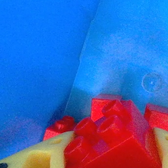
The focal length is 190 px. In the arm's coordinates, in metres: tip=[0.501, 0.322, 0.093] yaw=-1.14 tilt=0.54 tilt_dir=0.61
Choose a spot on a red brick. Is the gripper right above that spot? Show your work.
Red brick: pixel (112, 150)
Going straight down, the gripper lands at: (112, 142)
Offset right in the picture ~ 0.003 m
Offset up in the picture ~ 0.004 m
Picture right, in the arm's axes = (cos(yaw), sin(yaw)) = (cos(-1.14), sin(-1.14)) = (0.418, -0.909)
Picture up, in the arm's axes = (-sin(yaw), cos(yaw)) = (0.909, 0.418)
Move = offset right * picture right + offset up * picture up = 0.003 * (0.418, -0.909) + 0.004 * (0.909, 0.418) = (0.005, -0.001) m
Goal = tip + move = (0.501, 0.322) + (0.005, -0.001) = (0.506, 0.321) m
Distance to move = sqrt(0.005**2 + (-0.001)**2) = 0.005 m
Lined up (within 0.02 m)? 0.005 < 0.02, so yes
